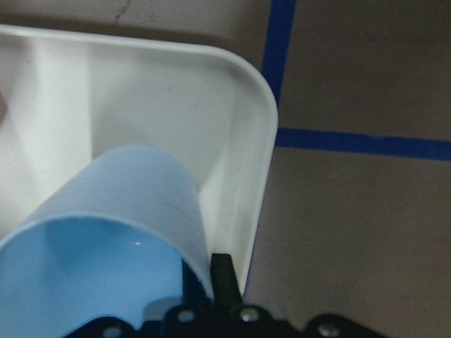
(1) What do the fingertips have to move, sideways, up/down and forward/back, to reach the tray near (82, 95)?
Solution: left 5.7 cm, up 6.6 cm and forward 4.6 cm
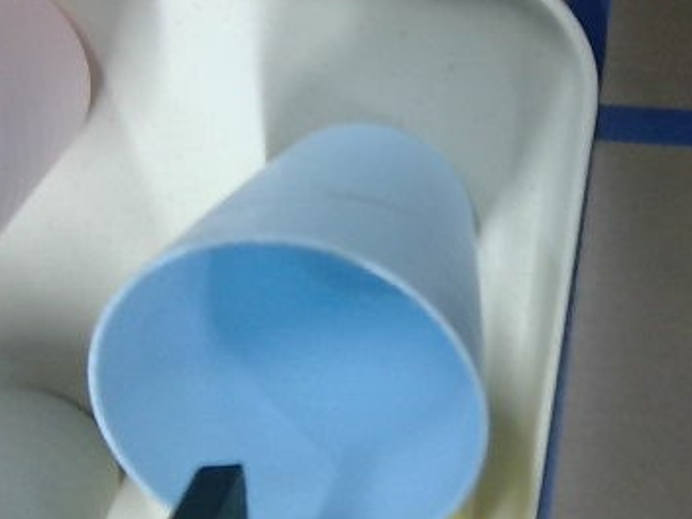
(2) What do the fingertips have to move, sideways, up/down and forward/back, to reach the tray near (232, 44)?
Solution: left 7.0 cm, up 7.6 cm and forward 7.9 cm
